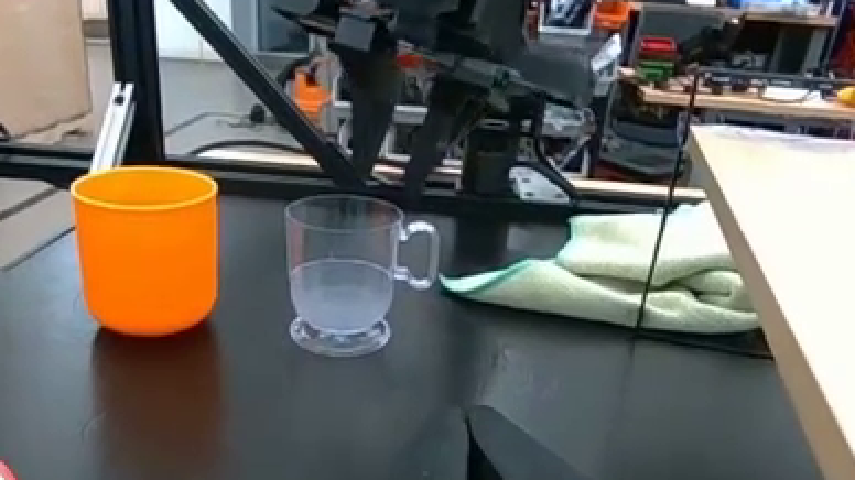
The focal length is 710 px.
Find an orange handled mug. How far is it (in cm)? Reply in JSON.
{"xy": [146, 265], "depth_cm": 42.2}
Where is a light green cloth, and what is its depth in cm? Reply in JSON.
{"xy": [587, 285], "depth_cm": 52.2}
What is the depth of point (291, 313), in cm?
49.9
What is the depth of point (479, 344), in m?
0.476
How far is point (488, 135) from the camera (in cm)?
70.8
